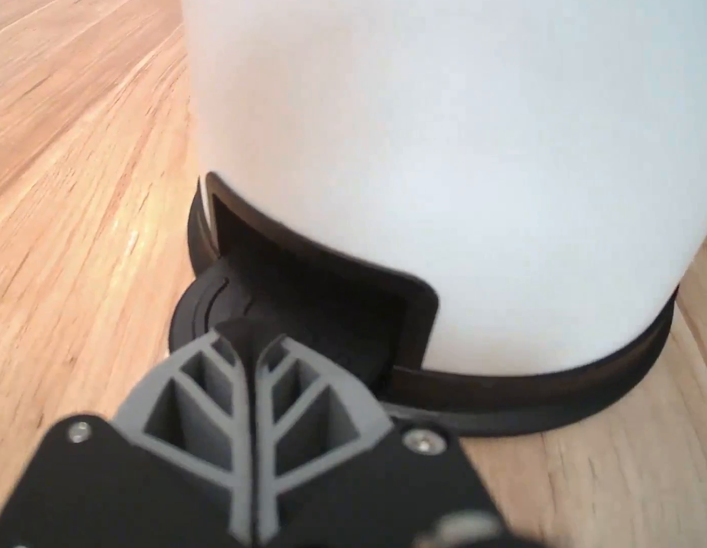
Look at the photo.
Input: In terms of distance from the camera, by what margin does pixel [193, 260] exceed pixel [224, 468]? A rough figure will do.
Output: 0.10 m
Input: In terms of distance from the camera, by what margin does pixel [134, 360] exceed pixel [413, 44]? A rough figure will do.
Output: 0.07 m
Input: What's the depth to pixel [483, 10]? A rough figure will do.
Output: 0.07 m
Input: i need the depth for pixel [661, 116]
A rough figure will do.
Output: 0.08 m
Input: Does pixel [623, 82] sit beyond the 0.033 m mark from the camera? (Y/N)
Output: Y
